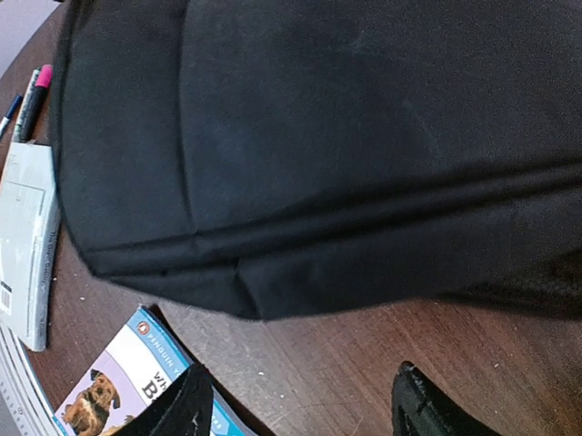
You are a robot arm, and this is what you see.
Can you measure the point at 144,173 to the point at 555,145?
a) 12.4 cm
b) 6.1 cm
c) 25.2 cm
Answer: c
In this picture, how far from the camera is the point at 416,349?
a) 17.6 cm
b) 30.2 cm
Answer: a
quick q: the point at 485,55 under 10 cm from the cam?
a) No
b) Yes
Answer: a
